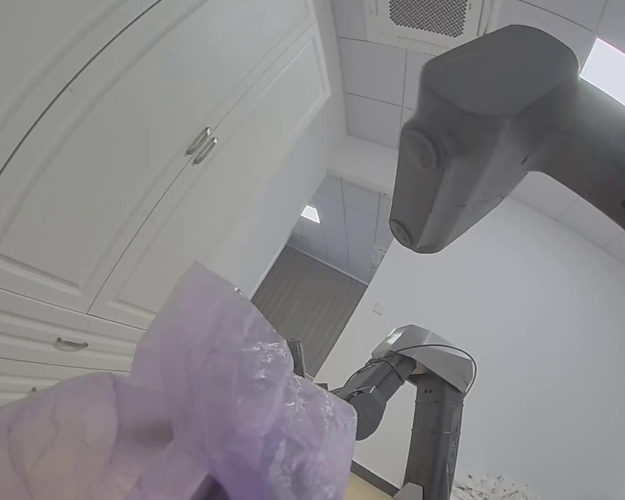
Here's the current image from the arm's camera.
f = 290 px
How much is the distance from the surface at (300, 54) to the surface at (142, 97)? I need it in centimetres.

Somewhere around 69.1 centimetres.

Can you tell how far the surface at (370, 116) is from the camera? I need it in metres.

I'd say 2.790 metres.

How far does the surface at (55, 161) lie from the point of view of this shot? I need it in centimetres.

It's roughly 44.8 centimetres from the lens.

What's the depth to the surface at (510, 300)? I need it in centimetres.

Maybe 228.0 centimetres.

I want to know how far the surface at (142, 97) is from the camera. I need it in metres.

Around 0.575 metres.

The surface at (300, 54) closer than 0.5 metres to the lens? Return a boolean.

False

